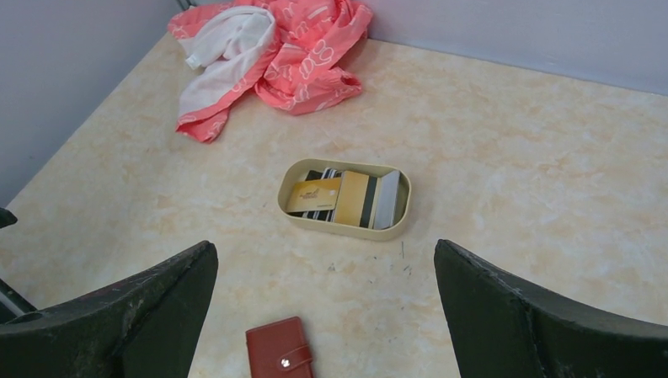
How far do you reckon the spot at (x=262, y=99) is from the spot at (x=72, y=367) in mm?
667 millimetres

Depth-wise, the spot at (x=72, y=367) or the spot at (x=262, y=99): which comes first?
the spot at (x=72, y=367)

What's the depth of the spot at (x=633, y=224) in this frame in mm?
451 millimetres

If you measured straight from the spot at (x=43, y=124) to the spot at (x=633, y=224) with a ruler, what would you get in mm?
1049 millimetres

Check whether the spot at (x=43, y=124) lies at a greater depth than the spot at (x=638, y=77).
yes

How far does the spot at (x=166, y=289) lie from the point of view of this shot in mm?
101 millimetres

How far does the spot at (x=278, y=242) lie from the point of view of this shot in mm?
542 millimetres

